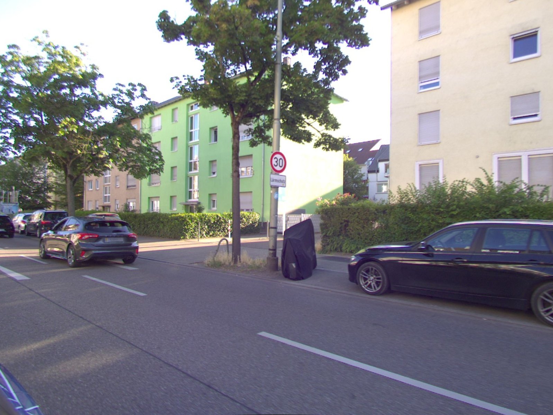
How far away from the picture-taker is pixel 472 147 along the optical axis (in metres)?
16.1

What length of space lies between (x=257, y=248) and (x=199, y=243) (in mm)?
3434

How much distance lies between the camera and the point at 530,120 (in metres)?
14.6

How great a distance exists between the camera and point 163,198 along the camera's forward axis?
33.8 meters

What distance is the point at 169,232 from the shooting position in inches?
777

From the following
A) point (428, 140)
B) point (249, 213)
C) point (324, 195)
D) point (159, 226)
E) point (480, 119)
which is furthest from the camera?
point (324, 195)

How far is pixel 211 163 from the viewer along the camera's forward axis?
96.0 ft

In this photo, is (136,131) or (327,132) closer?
(327,132)

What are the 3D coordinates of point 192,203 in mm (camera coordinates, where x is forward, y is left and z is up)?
(30000, 7313, 348)

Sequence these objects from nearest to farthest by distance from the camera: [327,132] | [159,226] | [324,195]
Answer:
1. [327,132]
2. [159,226]
3. [324,195]

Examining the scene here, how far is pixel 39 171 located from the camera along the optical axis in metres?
51.6

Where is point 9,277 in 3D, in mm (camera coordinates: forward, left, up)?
(7439, 5757, -1470)

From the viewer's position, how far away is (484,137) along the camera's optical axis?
620 inches

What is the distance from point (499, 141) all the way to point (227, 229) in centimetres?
1497

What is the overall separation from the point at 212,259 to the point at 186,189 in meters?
22.3

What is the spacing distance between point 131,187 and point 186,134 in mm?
11877

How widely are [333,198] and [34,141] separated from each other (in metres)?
21.8

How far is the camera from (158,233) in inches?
810

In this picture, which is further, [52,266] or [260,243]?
[260,243]

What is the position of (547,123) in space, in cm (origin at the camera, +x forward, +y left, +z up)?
(1423, -1120, 337)

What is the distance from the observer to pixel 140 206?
36.8 metres

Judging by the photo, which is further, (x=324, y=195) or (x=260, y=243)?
(x=324, y=195)

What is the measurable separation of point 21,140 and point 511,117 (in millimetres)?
25285
